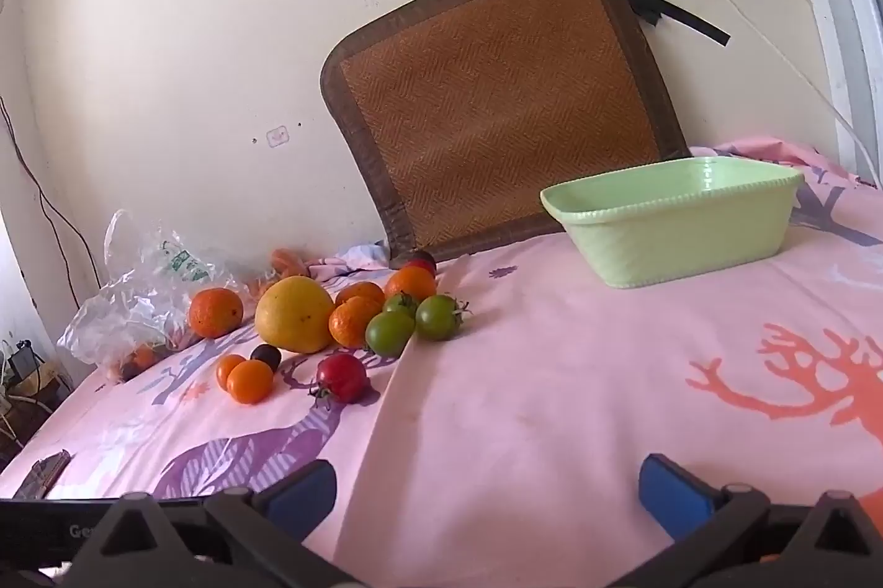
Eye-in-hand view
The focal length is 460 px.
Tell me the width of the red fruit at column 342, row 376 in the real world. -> 30 millimeters or so.
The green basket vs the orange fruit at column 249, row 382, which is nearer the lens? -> It's the green basket.
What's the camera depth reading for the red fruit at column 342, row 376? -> I'd estimate 243 millimeters.
